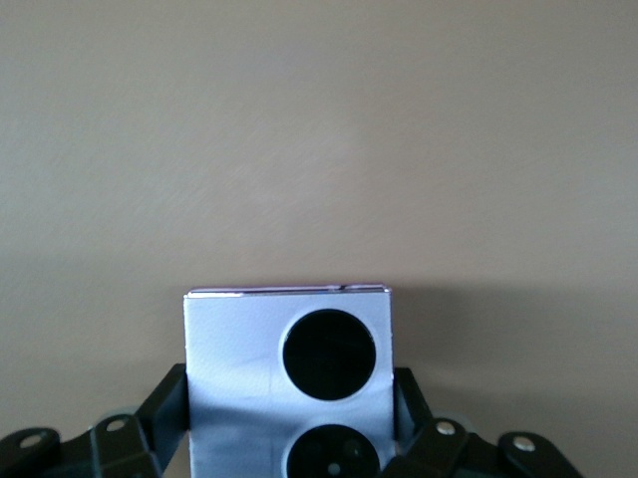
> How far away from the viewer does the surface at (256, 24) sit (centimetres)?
Approx. 16.9 centimeters
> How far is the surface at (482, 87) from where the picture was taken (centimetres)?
Approx. 16.4 centimeters
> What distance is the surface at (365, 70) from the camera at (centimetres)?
Approx. 16.6 centimeters
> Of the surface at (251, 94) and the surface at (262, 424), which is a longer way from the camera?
The surface at (251, 94)
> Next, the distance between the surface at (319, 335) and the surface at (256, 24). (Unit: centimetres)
Approx. 13.6 centimeters
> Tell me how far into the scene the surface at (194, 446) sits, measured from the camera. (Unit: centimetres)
Approx. 13.5 centimeters
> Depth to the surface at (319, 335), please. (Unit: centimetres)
Approx. 13.5 centimeters
